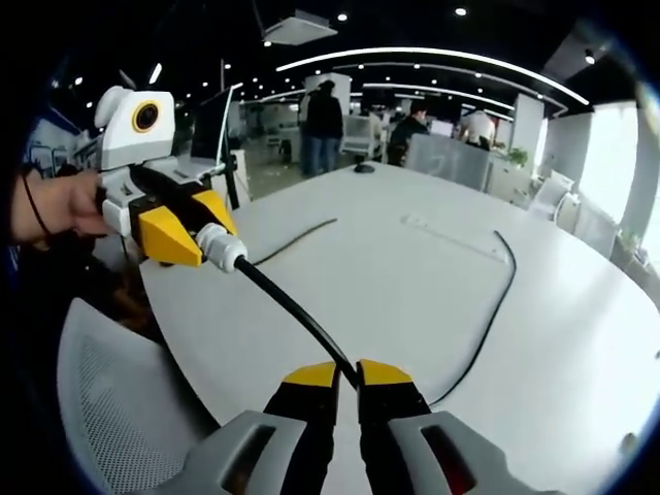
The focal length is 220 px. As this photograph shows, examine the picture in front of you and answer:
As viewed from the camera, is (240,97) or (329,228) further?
(240,97)

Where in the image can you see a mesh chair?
[114, 392]

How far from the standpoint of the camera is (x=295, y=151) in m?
3.866

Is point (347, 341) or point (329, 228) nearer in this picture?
point (347, 341)

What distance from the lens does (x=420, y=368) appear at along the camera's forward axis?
245 millimetres

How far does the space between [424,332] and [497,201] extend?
88.3cm

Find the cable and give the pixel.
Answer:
[294, 310]

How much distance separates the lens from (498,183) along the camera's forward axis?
242.2cm

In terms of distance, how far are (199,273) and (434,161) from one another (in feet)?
3.702

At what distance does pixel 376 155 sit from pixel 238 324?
10.241 ft

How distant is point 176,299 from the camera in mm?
322

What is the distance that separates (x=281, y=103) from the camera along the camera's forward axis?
4025 millimetres

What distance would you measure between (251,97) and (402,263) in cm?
588.7

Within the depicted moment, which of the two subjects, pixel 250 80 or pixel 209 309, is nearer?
pixel 209 309

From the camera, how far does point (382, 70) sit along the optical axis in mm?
3780

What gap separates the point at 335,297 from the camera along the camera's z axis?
0.350 m

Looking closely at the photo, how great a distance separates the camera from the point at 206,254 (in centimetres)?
9.9

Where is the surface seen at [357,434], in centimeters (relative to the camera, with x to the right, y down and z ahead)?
(1.9, 19.4, 17.9)

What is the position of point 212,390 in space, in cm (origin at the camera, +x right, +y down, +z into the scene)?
(-16.4, 17.2, 20.6)
